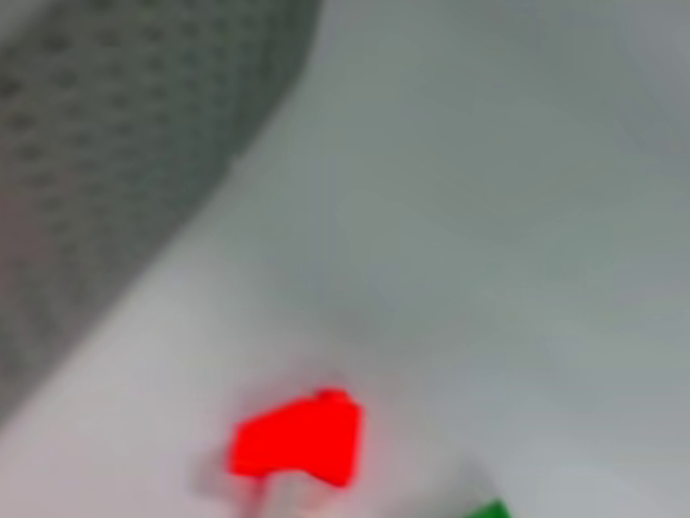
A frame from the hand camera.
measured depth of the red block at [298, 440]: 25.4 cm
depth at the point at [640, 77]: 32.3 cm
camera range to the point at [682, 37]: 33.0 cm
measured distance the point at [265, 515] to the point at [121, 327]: 6.4 cm
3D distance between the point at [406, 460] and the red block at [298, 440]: 3.2 cm
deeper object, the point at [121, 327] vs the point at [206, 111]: the point at [121, 327]
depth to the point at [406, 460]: 26.9 cm
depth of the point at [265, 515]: 24.8 cm
